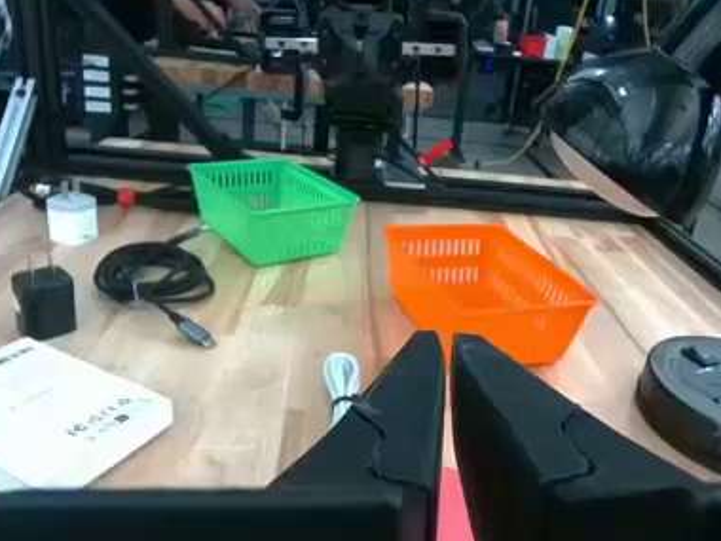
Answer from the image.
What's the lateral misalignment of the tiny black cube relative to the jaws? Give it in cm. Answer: left: 24.1 cm
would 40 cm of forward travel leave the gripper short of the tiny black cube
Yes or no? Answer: no
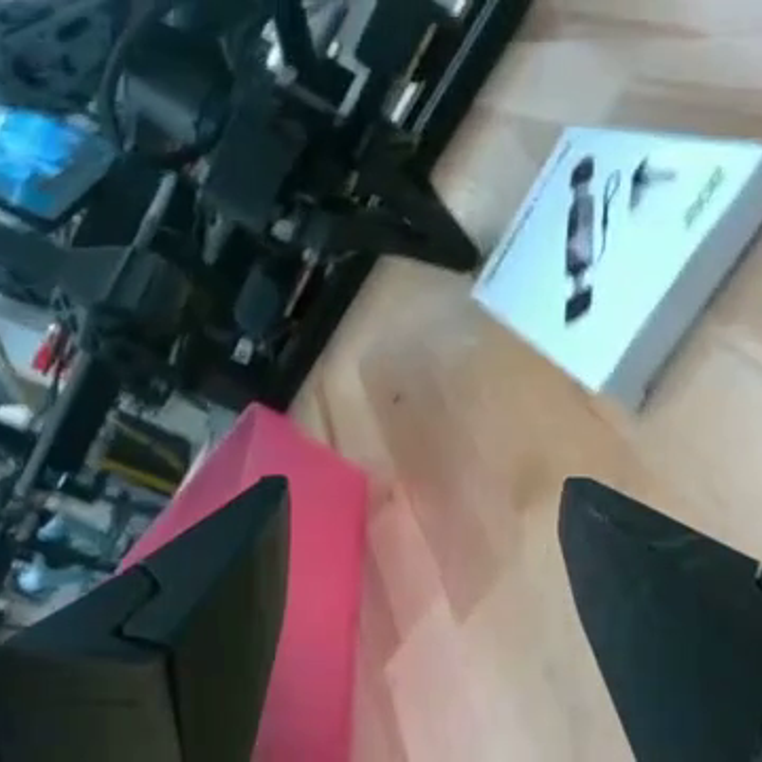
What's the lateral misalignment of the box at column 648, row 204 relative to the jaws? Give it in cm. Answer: right: 8.2 cm
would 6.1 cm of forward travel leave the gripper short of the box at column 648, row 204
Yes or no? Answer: yes
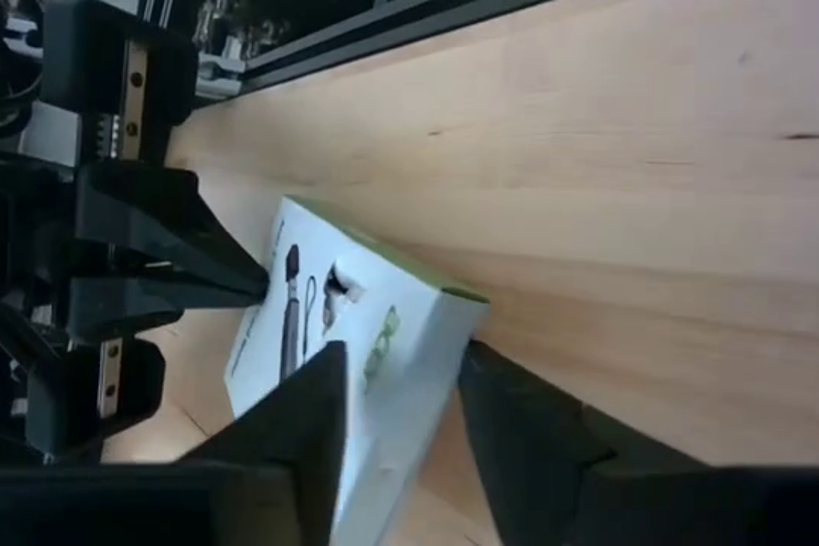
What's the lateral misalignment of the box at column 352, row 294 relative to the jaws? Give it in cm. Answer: left: 1.2 cm
